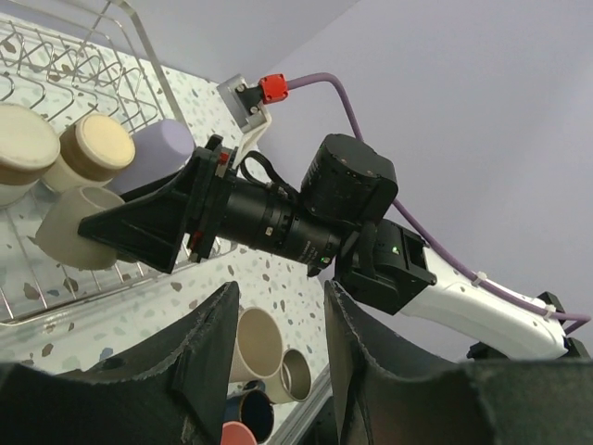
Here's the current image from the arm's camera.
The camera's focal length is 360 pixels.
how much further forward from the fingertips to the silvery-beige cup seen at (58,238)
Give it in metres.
0.108 metres
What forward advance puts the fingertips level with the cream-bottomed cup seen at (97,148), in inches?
9.1 inches
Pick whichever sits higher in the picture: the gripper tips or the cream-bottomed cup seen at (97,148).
the cream-bottomed cup seen at (97,148)
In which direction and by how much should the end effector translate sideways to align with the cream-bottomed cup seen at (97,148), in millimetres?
left by 205 millimetres
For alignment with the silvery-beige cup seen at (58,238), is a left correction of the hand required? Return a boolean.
true
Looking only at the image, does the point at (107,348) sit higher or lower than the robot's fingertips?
lower
